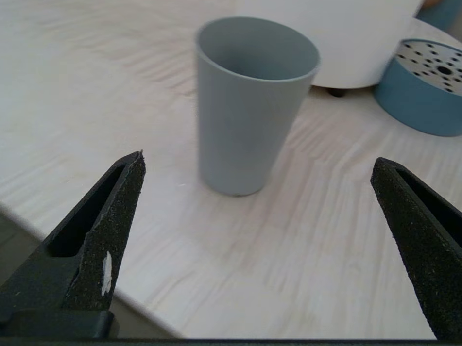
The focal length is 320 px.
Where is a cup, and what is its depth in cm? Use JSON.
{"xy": [249, 103], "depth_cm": 18.6}
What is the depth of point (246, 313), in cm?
19.8
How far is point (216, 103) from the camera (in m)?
0.195
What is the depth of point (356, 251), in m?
0.237
